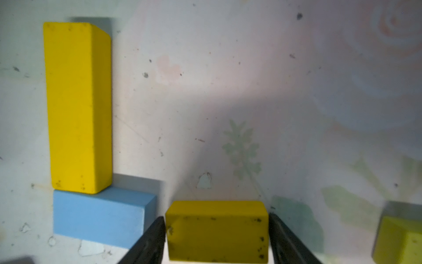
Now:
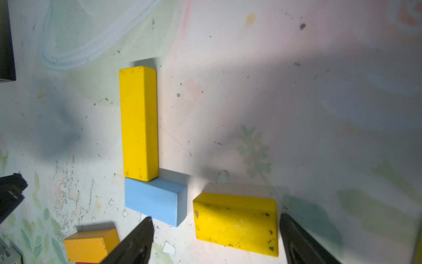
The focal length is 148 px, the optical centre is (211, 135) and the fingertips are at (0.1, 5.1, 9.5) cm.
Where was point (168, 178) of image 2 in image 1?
[128, 187]
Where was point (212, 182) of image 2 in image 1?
[191, 188]
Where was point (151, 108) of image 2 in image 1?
[103, 89]
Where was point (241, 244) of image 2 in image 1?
[227, 257]
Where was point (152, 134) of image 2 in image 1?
[104, 126]
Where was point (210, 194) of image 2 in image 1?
[188, 203]
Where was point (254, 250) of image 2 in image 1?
[242, 261]
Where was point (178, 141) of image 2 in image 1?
[144, 137]
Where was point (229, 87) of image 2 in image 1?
[216, 72]
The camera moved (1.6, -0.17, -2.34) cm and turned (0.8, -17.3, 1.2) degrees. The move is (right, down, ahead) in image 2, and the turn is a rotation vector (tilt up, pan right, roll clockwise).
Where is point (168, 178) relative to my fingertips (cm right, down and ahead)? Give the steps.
Match in image 1: (128, 187)
Lens distortion: small
Without the rotation = (128, 187) rotated by (-0.8, 17.3, -1.2) degrees = (180, 185)
Parallax in x = 180 - 168 = 12 px
Pixels from centre = 180 - 211 = -31 px
Depth = (focal length · move right - pixels from centre · move ahead) / parallax = (148 · 1.6 - (-31) · (-2.34)) / 12 = (236.8 - 72.54) / 12 = 164.26 / 12 = 13.7 cm
Right of the camera ≈ -4.0 cm
Down from the camera ≈ 3.7 cm
Offset = (right, down, depth) - fingertips = (-4.0, 3.7, 13.7) - (0.1, 5.1, 9.5) = (-4.1, -1.4, 4.2) cm
Would closing now pinch that exact spot? no
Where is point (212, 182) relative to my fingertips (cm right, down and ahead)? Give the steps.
Match in image 1: (191, 188)
Lens distortion: small
Without the rotation = (191, 188) rotated by (-0.8, 17.3, -1.2) degrees = (237, 191)
Parallax in x = 237 - 212 = 25 px
Pixels from centre = 237 - 211 = 26 px
Depth = (focal length · move right - pixels from centre · move ahead) / parallax = (148 · 1.6 - 26 · (-2.34)) / 25 = (236.8 - (-60.84)) / 25 = 297.64 / 25 = 11.9 cm
Right of the camera ≈ 0.1 cm
Down from the camera ≈ 3.5 cm
Offset = (right, down, depth) - fingertips = (0.1, 3.5, 11.9) - (0.1, 5.1, 9.5) = (0.0, -1.6, 2.4) cm
Would closing now pinch that exact spot? no
